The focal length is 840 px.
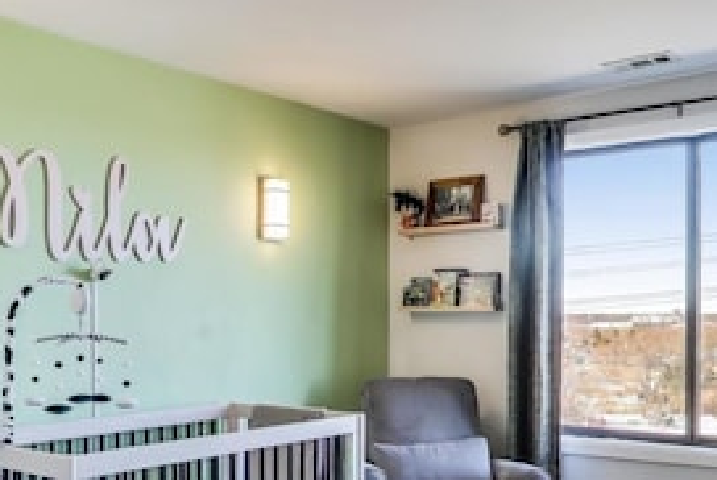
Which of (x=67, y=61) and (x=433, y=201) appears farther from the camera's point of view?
(x=433, y=201)

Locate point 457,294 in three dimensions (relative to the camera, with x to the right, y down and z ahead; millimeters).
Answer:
(525, 301, 4479)

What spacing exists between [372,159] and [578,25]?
173cm

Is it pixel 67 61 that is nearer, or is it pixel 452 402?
pixel 67 61

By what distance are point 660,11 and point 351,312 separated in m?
2.16

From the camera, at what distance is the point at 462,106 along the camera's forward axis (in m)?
4.41

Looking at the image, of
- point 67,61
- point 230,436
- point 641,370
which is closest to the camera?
point 230,436

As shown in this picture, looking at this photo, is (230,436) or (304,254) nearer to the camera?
(230,436)

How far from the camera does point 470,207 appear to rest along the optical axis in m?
4.49

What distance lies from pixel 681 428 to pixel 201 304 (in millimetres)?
2297

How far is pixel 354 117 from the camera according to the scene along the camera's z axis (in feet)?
15.2

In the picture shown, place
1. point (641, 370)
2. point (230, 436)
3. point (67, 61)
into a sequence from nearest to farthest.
1. point (230, 436)
2. point (67, 61)
3. point (641, 370)

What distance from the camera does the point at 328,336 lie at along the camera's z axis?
4.39 metres

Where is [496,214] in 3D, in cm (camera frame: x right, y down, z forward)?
(72, -11, 442)

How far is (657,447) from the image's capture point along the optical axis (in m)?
3.81

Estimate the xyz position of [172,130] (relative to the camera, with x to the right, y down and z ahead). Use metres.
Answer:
(-0.79, -0.45, 3.69)

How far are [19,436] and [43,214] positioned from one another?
83cm

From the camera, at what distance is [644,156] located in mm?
4127

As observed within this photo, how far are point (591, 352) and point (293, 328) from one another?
4.88ft

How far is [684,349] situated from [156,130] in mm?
2565

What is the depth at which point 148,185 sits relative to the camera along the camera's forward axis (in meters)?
3.55

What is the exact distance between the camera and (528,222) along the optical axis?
4230 mm

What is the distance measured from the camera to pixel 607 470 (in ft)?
13.0
